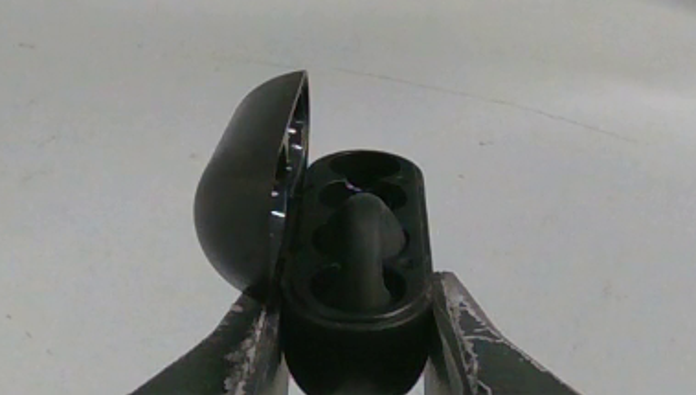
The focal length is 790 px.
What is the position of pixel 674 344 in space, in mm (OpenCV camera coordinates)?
(176, 79, 419)

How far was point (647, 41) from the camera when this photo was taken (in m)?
0.493

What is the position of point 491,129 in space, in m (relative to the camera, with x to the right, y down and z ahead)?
(0.085, -0.040, 0.466)

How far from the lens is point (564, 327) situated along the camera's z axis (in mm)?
421

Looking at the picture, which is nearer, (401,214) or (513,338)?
(401,214)

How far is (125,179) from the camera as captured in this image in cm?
44.8

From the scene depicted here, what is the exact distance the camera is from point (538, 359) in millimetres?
414

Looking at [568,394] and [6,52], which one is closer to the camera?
[568,394]

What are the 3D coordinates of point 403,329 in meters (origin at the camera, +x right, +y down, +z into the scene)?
(0.008, 0.020, 0.119)

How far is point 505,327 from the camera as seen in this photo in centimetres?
42.0

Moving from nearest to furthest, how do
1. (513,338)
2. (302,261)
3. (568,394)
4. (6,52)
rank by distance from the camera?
1. (568,394)
2. (302,261)
3. (513,338)
4. (6,52)

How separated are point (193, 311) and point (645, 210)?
259 millimetres

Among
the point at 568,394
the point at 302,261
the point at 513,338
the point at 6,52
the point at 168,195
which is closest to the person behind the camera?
the point at 568,394

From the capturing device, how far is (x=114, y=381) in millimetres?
405

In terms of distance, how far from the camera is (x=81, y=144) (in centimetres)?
45.6

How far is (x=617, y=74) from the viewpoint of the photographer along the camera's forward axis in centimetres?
48.4

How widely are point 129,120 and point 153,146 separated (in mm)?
22

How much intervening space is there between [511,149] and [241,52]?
0.173 meters

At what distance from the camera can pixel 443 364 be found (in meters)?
0.111

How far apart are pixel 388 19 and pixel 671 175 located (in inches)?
7.69

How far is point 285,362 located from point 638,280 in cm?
35.2

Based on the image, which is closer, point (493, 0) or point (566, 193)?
point (566, 193)

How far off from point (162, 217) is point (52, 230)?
59 millimetres
